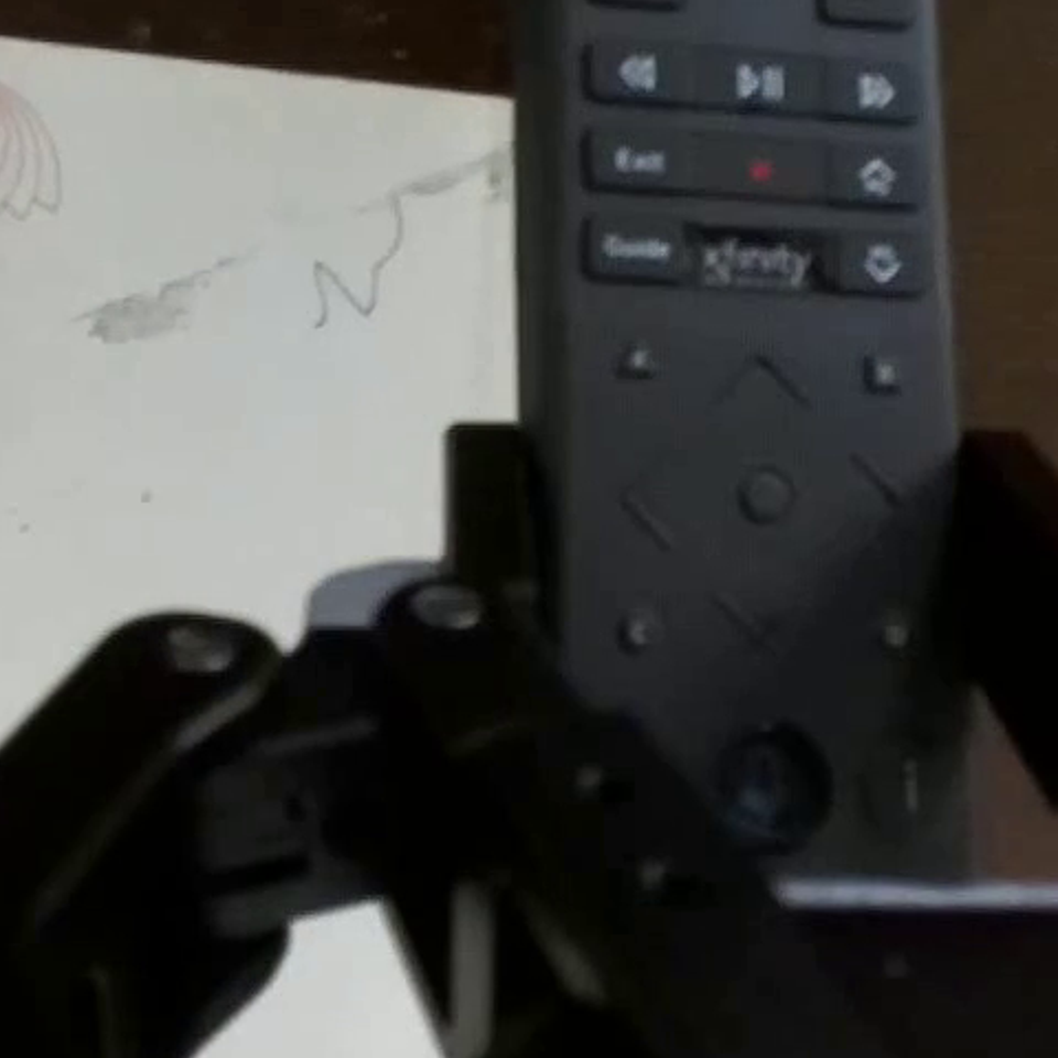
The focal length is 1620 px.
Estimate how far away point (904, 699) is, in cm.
15.7
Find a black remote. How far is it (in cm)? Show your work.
Pixel: (741, 417)
Edges: (520, 312), (947, 298)
Span in pixels = sqrt((947 - 520)^2 + (312 - 298)^2) = 427 px
Physical span: about 4.4 cm
Depth = focal length * physical span / span in pixels = 1620 * 4.4 / 427 = 16.7 cm
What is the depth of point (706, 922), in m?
0.084
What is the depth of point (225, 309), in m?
0.237
